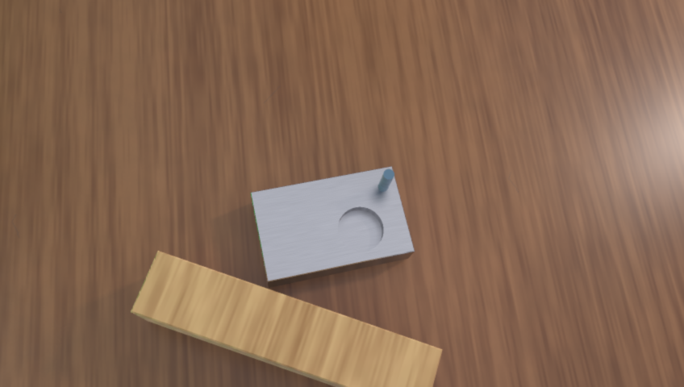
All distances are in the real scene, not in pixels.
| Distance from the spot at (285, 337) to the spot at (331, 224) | 3.3 in |
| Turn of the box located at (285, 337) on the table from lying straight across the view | 18 deg |
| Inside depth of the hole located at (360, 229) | 0.3 in |
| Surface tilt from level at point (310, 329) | 0 deg |
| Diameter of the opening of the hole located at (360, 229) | 1.2 in |
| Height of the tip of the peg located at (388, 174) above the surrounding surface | 1.0 in |
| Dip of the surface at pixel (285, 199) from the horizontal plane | 0 deg |
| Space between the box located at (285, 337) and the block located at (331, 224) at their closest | 0.3 in |
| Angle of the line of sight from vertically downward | 19 deg |
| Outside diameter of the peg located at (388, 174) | 0.3 in |
